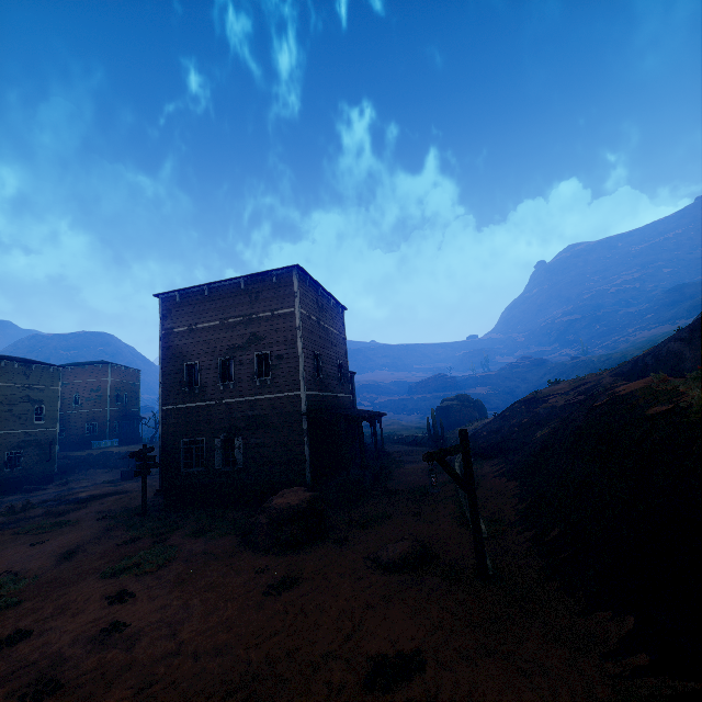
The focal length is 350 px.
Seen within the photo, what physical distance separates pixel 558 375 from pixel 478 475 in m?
67.6

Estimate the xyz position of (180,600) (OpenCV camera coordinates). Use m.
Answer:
(-3.88, 5.68, 7.98)

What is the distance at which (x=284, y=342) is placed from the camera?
16734 millimetres

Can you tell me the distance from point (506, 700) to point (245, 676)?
12.4 ft

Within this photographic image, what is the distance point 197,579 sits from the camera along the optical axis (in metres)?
9.02

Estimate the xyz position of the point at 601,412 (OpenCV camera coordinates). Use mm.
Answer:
(6851, 1694, 9594)

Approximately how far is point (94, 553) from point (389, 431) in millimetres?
47359

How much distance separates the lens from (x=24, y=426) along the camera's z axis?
31203 millimetres

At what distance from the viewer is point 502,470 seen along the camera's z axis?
15648mm

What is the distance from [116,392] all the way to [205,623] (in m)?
51.1

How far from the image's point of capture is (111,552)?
1173 cm

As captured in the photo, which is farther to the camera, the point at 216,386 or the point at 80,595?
the point at 216,386

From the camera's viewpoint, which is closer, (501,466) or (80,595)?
(80,595)

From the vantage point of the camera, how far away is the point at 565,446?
1088cm

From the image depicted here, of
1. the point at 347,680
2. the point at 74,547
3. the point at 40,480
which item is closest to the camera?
the point at 347,680

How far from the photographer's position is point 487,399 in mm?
76688

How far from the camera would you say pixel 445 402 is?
5731cm

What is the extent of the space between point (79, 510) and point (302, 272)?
58.3 feet

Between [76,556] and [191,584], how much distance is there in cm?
605

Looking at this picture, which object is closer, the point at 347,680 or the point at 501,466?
the point at 347,680

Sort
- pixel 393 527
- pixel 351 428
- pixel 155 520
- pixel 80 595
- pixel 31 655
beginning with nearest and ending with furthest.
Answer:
pixel 31 655
pixel 80 595
pixel 393 527
pixel 155 520
pixel 351 428

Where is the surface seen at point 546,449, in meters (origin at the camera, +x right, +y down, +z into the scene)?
(7.70, 3.86, 13.80)

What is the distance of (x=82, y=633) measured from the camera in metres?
7.05
